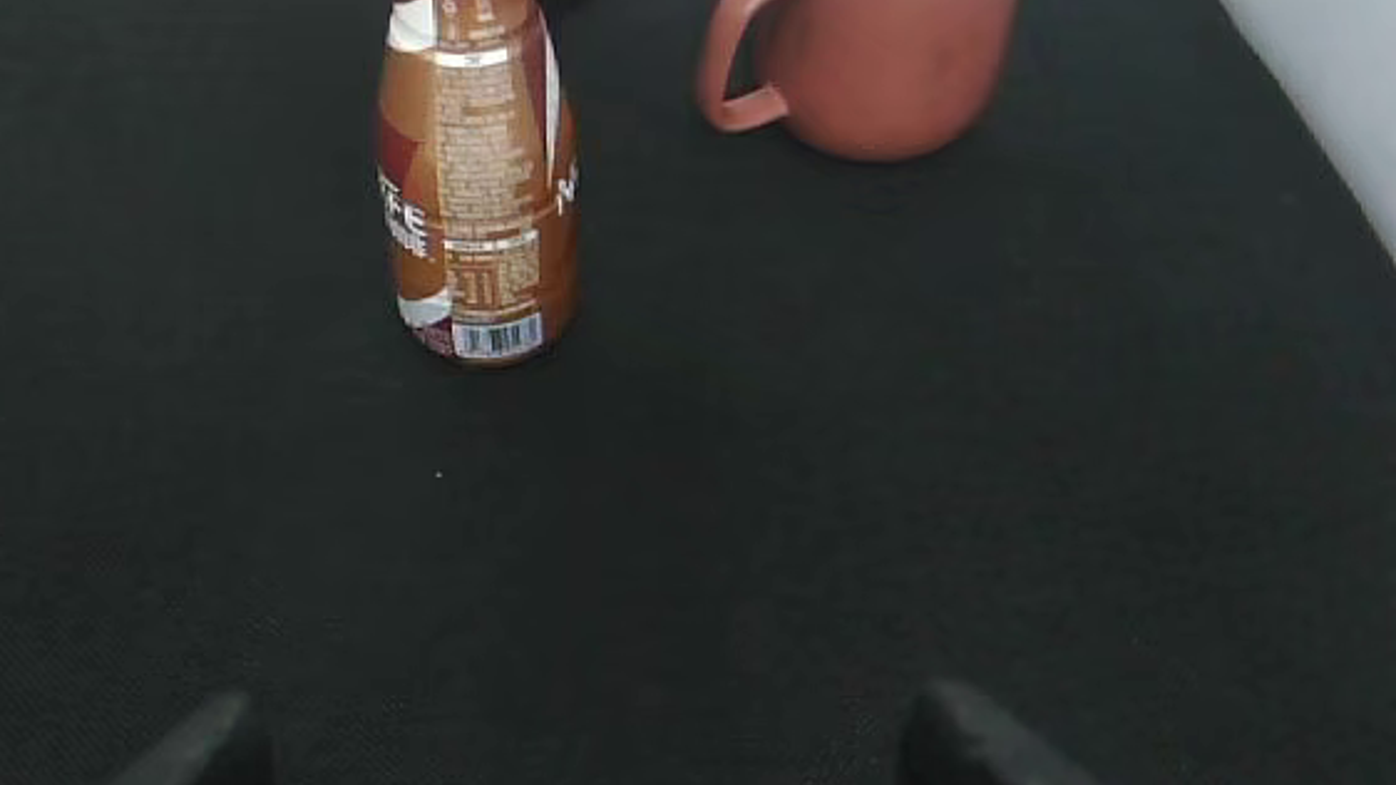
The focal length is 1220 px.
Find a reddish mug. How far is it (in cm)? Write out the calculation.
Location: (873, 53)
Edges: (699, 70), (999, 70)
Apparent size = 999 - 699 = 300 px
True size ≈ 10.3 cm
Distance = focal length · true size / apparent size = 1220 · 10.3 / 300 = 41.9 cm
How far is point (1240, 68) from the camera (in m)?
0.46
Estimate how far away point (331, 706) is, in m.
0.30
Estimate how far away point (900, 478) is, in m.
0.34
